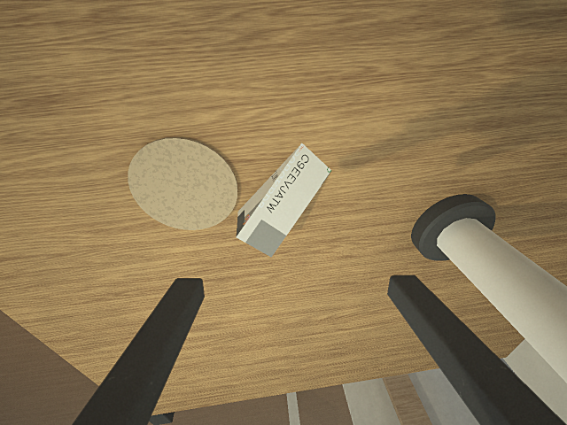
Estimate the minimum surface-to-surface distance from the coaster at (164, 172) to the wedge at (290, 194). 0.007 meters.
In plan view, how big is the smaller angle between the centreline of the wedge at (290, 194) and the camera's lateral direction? 47 degrees.
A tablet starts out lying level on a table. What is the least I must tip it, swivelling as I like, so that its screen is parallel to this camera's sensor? 35 degrees.
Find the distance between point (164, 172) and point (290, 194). 0.115 meters.
